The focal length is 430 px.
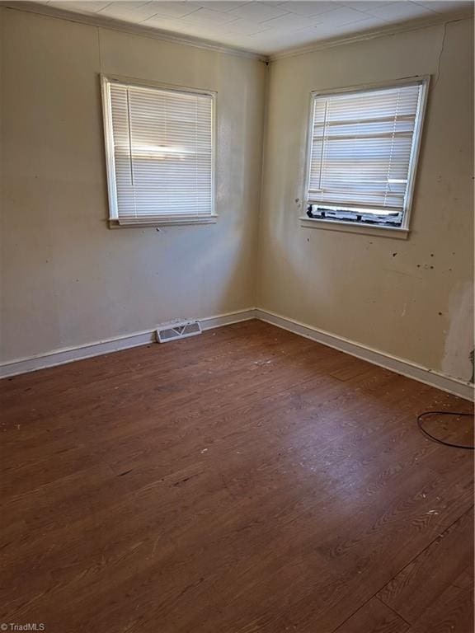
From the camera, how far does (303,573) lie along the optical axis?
1.74 m

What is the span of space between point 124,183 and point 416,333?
8.49 feet

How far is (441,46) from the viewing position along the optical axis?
2.84 meters

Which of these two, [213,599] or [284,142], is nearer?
[213,599]

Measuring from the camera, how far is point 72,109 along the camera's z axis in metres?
3.09

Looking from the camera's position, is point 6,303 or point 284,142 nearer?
point 6,303

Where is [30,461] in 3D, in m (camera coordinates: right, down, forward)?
(-1.12, 0.79, 2.34)

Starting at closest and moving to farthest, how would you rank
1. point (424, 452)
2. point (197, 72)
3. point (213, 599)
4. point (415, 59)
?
point (213, 599), point (424, 452), point (415, 59), point (197, 72)

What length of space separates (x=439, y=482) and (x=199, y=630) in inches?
56.7

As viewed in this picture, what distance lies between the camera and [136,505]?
2.06 m

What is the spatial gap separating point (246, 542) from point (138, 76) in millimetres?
3272

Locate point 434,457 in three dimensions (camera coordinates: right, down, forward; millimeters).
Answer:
(1129, 807, 2473)

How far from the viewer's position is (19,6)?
2.73 meters

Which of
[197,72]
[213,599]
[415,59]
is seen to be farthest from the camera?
[197,72]

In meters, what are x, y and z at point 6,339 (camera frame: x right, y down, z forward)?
(-1.72, 0.17, 3.19)

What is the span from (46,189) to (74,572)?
2501 mm

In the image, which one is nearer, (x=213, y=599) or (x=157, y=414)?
(x=213, y=599)

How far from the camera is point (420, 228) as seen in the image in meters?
3.16

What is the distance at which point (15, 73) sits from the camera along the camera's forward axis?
2820mm

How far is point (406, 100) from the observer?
10.1ft

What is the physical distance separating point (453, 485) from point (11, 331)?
3067mm

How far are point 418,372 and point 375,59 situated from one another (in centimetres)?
239

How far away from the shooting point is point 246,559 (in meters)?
1.80
